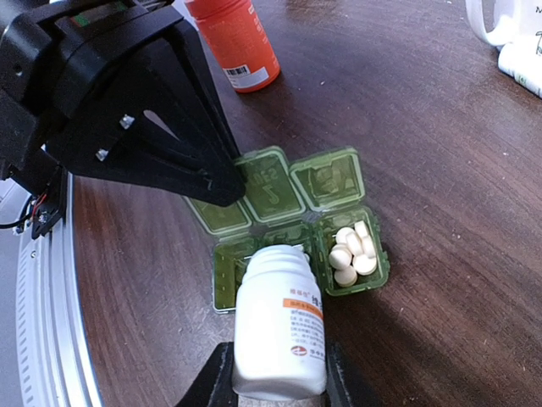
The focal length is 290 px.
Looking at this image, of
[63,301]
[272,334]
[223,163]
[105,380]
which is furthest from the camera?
[63,301]

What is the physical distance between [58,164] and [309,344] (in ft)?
1.39

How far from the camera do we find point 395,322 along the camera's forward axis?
0.12 m

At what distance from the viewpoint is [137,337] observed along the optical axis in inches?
6.46

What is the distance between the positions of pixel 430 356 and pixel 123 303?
0.20 m

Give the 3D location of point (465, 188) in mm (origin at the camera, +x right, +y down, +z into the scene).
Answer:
(111, -7, 143)

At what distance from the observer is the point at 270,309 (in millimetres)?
86

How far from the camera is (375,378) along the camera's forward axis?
0.11 m

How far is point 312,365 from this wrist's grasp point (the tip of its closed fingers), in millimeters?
22

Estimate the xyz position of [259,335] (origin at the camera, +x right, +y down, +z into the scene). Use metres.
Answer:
(-0.005, 0.040, 0.080)

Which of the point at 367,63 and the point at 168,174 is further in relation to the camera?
the point at 367,63

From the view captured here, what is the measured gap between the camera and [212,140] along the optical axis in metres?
0.11

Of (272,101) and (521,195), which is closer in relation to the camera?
(521,195)

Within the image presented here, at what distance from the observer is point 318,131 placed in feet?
0.68

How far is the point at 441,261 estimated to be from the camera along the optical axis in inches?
5.05

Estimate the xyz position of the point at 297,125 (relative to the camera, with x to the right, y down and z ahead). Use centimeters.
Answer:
(1.7, -5.9, 21.8)

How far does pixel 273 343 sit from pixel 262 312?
0.040 ft

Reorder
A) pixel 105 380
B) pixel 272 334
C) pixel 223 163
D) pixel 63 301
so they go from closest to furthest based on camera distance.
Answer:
pixel 272 334, pixel 223 163, pixel 105 380, pixel 63 301

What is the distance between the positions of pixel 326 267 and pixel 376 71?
18.3cm

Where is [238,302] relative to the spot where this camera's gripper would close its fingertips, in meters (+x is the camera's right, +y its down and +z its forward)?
(-0.015, -0.018, 0.007)

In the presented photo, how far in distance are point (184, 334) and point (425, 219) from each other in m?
0.15

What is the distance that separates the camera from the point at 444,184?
0.491 feet

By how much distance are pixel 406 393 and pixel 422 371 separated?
1.2cm

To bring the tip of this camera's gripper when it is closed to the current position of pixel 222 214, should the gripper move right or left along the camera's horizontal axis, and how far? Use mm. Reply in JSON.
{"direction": "left", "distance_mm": 28}

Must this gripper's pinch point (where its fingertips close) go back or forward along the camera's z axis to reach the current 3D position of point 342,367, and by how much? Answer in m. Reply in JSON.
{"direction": "back", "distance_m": 0.020}

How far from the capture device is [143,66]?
0.249ft

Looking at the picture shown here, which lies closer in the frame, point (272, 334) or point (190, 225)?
point (272, 334)
